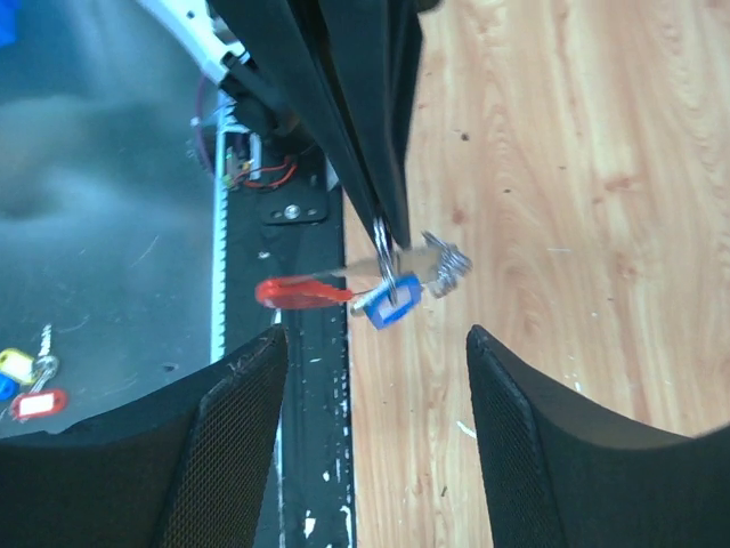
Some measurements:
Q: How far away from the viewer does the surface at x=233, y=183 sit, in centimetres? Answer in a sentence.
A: The surface at x=233, y=183 lies at roughly 51.9cm from the camera.
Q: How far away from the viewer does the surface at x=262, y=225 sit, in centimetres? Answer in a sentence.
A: The surface at x=262, y=225 lies at roughly 50.7cm from the camera.
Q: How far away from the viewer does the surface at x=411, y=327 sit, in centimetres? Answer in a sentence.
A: The surface at x=411, y=327 lies at roughly 47.1cm from the camera.
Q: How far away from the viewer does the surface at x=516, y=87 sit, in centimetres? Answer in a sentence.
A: The surface at x=516, y=87 lies at roughly 51.9cm from the camera.
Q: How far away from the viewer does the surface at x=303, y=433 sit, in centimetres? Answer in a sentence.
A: The surface at x=303, y=433 lies at roughly 45.8cm from the camera.
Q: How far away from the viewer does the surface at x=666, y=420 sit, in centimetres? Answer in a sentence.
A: The surface at x=666, y=420 lies at roughly 42.7cm from the camera.
